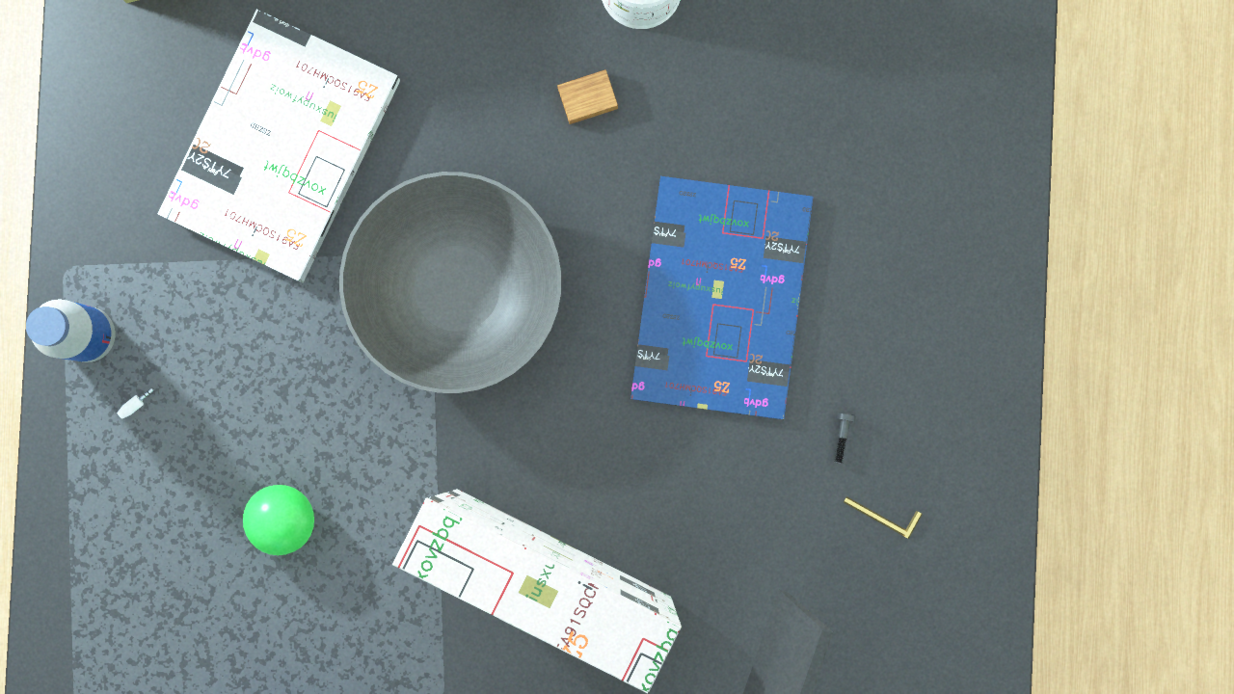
- How much further from the lens than the box seen at (541,586) is the ball seen at (279,520)? Answer in meters.
- 0.25 m
- Kindly provide the distance between the book seen at (722,298) and the box seen at (541,586). Answer in meters.
- 0.39 m
- How far apart are the bolt seen at (843,434) and the ball seen at (279,520) in real space, point to point? Answer in meters.
- 0.46 m
- I'm trying to figure out if the bolt seen at (843,434) or the spot at (606,661) is closer to the camera. Which?
- the spot at (606,661)
- Could you estimate how far the book seen at (722,298) is from the camera? Answer in meters.
- 1.85 m
- What's the 3D distance the spot at (309,386) to the spot at (252,254)? Answer in meters.
- 0.12 m
- What's the depth of the spot at (952,153) in this frame? Answer in meters.
- 1.87 m
